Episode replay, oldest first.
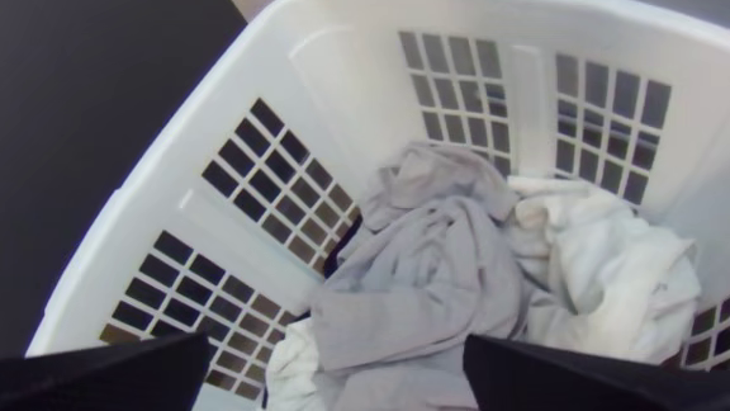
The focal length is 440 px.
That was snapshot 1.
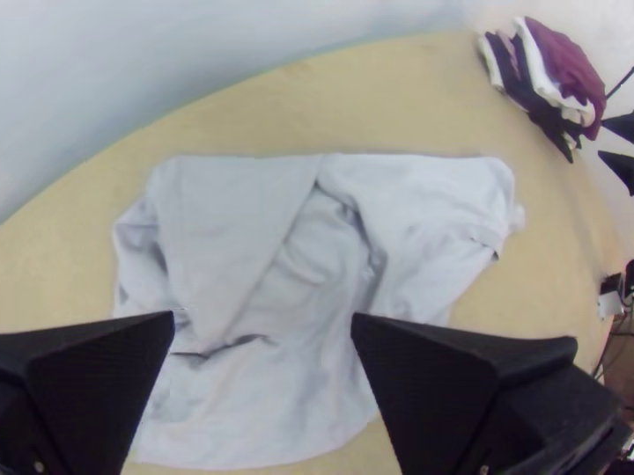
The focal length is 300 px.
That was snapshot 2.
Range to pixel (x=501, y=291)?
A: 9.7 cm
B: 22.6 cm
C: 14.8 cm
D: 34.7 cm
D: 34.7 cm

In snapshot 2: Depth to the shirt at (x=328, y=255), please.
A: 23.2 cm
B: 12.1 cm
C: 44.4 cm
A: 23.2 cm

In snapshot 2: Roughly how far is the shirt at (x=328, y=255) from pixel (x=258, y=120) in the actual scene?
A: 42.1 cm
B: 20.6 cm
B: 20.6 cm

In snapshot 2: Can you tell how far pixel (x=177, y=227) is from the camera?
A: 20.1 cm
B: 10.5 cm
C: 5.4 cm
A: 20.1 cm

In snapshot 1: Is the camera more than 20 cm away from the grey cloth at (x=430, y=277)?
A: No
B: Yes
B: Yes

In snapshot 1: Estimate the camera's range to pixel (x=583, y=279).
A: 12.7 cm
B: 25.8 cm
B: 25.8 cm

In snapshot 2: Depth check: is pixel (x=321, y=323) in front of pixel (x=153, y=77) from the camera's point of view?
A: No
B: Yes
B: Yes

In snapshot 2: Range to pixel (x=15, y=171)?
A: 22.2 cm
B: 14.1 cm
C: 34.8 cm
A: 22.2 cm

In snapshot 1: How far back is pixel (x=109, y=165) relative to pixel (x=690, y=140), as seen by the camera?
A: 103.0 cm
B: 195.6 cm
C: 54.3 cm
C: 54.3 cm

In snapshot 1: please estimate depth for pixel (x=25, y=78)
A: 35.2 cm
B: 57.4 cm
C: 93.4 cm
B: 57.4 cm

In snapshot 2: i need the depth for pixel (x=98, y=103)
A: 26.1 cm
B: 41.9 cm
A: 26.1 cm

